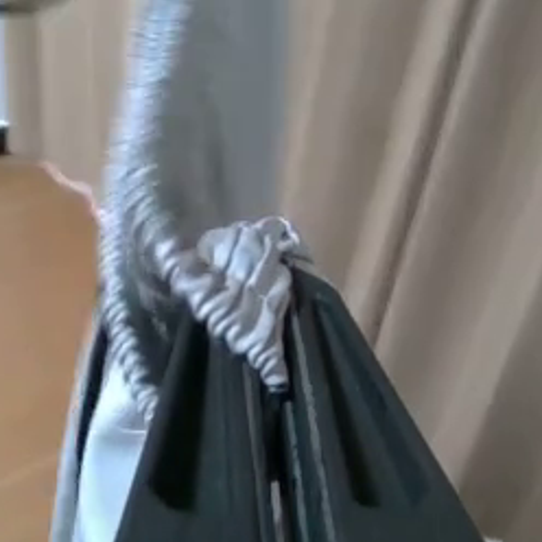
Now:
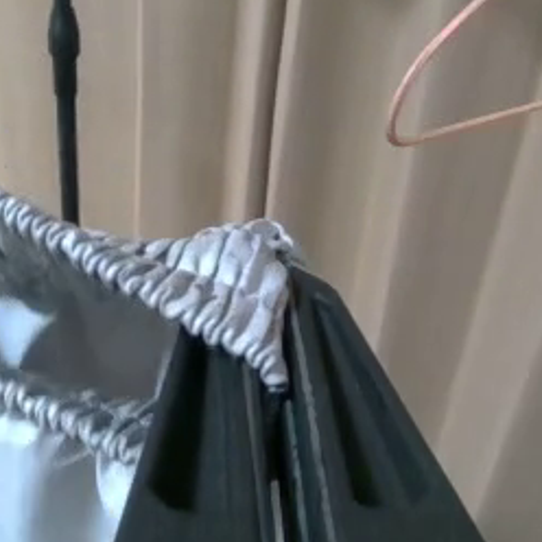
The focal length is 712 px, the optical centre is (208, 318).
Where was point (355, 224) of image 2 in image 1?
[526, 185]
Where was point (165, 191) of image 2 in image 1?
[333, 132]
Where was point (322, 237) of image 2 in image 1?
[489, 195]
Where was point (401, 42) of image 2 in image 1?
out of view
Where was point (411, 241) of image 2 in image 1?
out of view
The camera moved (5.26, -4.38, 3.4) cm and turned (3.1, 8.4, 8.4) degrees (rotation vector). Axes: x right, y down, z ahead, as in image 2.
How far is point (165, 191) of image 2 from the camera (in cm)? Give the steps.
Match in image 1: (333, 132)
Lens distortion: small
With the camera's turn undone = (333, 132) rotated by (-3.1, -8.4, -8.4) degrees = (202, 166)
Parallax in x = 202 - 165 = 37 px
Pixels from centre = 202 - 208 = -6 px
Depth = (focal length × move right - pixels from centre × move ahead) / parallax = (712 × 5.26 - (-6) × 3.4) / 37 = (3745.12 - (-20.4)) / 37 = 3765.52 / 37 = 101.8 cm
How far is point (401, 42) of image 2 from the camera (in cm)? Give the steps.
Match in image 1: out of view, so can't triangulate
Depth ≈ 75.8 cm
